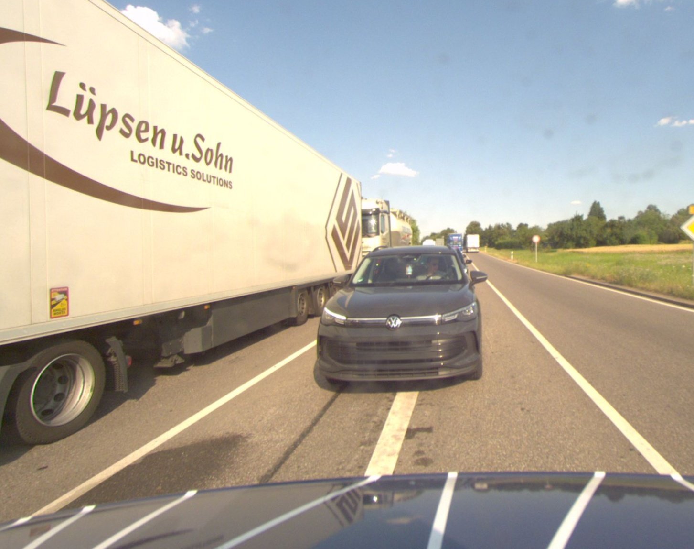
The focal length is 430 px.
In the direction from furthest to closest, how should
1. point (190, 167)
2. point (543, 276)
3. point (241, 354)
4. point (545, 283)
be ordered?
point (543, 276) > point (545, 283) > point (241, 354) > point (190, 167)

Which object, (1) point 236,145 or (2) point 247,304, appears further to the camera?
(2) point 247,304

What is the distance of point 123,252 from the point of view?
503 cm

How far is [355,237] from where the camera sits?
14.4m

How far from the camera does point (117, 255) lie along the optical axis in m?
4.94

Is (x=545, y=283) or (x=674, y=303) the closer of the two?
(x=674, y=303)

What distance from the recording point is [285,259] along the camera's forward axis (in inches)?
353

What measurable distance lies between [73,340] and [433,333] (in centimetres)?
319

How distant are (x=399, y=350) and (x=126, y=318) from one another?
2789 millimetres

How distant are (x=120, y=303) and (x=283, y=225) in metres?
4.13

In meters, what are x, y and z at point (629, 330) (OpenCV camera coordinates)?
(5.39, 1.11, 7.38)

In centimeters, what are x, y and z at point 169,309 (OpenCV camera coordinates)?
(-194, 39, 568)

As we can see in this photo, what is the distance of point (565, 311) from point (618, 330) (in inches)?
99.8

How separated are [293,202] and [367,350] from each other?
5.54 m

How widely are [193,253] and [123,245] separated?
43.3 inches

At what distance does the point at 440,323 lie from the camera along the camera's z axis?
435 cm

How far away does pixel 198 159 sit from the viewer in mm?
6196

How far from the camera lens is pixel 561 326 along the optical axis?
8314mm

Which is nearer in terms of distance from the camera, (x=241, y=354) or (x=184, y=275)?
(x=184, y=275)

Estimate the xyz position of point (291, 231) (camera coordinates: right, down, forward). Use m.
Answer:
(-1.00, -0.85, 9.12)

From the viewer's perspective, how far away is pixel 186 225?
5982 mm

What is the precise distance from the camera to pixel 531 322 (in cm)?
889

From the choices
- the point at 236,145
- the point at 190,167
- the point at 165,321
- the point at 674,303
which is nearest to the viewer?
the point at 165,321
